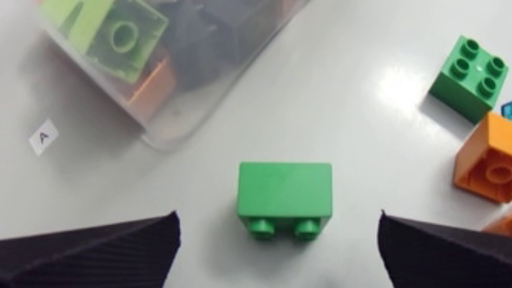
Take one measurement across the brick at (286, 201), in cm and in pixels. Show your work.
Real size ≈ 3.1 cm
Endpoints: (237, 201), (331, 201)
Size in the image = 331 - 237 = 94 px
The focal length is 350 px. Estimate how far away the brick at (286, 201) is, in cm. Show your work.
Depth = focal length × real size / size in the image = 350 × 3.1 / 94 = 11.5 cm
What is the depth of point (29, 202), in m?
0.144
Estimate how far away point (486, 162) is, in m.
0.129
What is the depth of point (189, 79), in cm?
13.3
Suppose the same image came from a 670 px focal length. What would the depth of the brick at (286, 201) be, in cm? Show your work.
Depth = focal length × real size / size in the image = 670 × 3.1 / 94 = 22.1 cm
